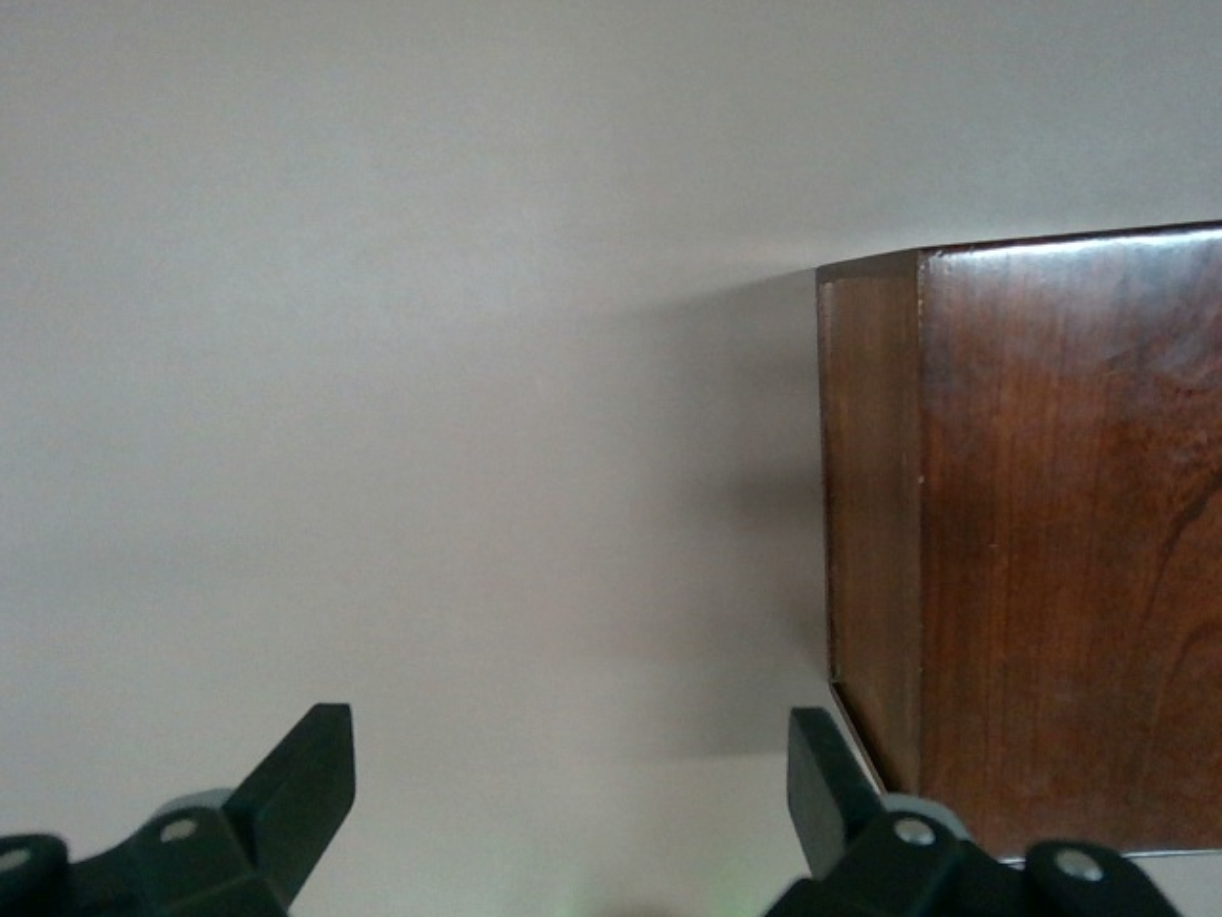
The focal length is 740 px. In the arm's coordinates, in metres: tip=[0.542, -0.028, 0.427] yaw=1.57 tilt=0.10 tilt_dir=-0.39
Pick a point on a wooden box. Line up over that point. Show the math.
Wooden box: at (1020, 396)
Going straight down, the gripper lands at: (624, 448)
Offset right in the picture ≈ 0.203 m
Offset up in the picture ≈ 0.057 m
Picture right, in the arm's axes = (cos(yaw), sin(yaw)) = (cos(1.57), sin(1.57)) = (0.001, 1.000)
Picture up, in the arm's axes = (-sin(yaw), cos(yaw)) = (-1.000, 0.001)
Move = offset right × picture right + offset up × picture up = 0.203 × (0.001, 1.000) + 0.057 × (-1.000, 0.001) = (-0.057, 0.203) m
New position = tip + move = (0.542, -0.028) + (-0.057, 0.203) = (0.485, 0.175) m
Distance to move = √((-0.057)² + 0.203²) = 0.211 m
Already lined up (within 0.02 m)? 0.211 ≥ 0.02, so no
